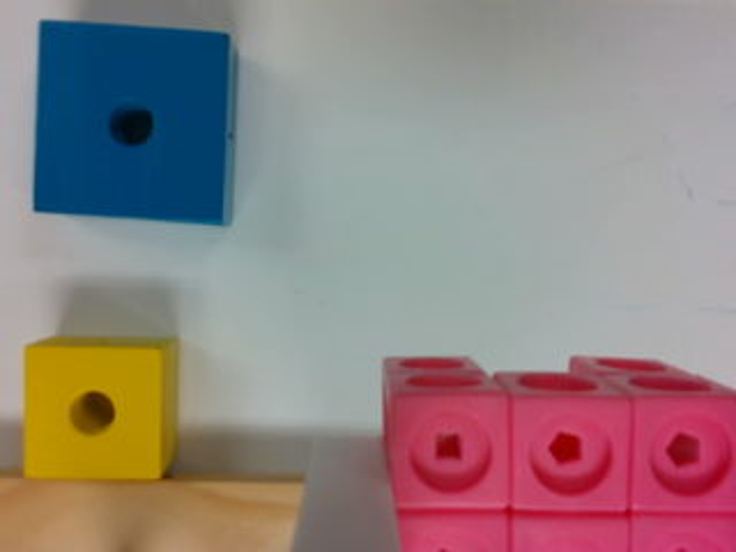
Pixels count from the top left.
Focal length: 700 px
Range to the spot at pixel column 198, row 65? 26.3 centimeters
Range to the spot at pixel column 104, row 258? 29.3 centimeters
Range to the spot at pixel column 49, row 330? 29.3 centimeters
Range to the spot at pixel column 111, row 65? 26.2 centimeters
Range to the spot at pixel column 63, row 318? 29.3 centimeters
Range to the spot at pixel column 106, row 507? 27.6 centimeters
